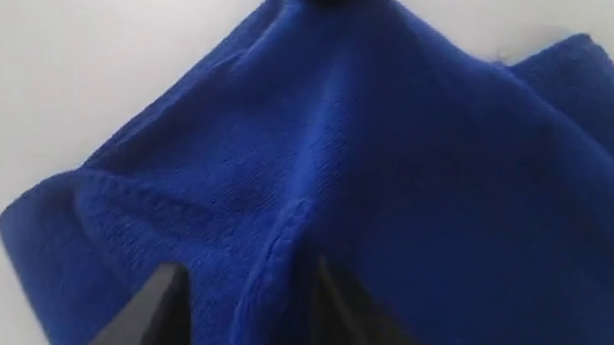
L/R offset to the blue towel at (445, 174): 3 in right
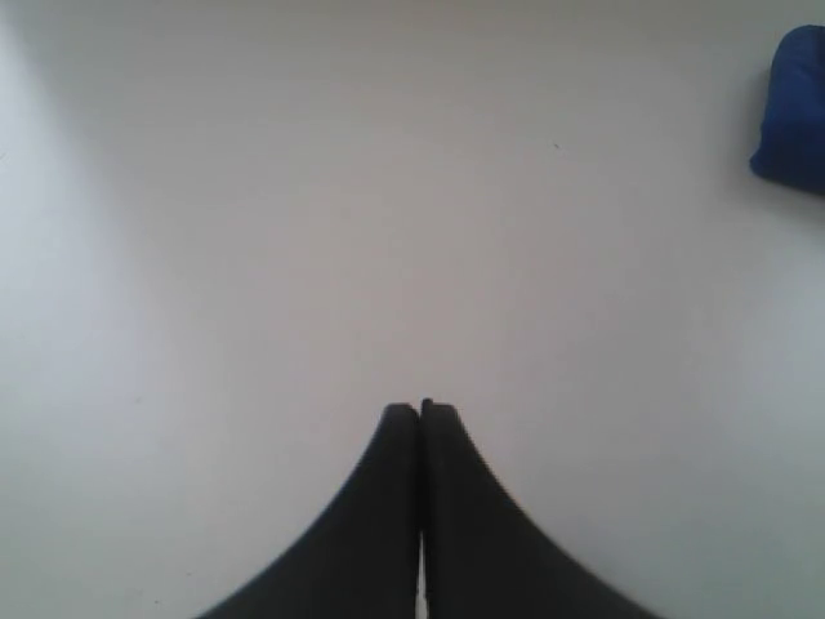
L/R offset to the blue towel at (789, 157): 8 in right
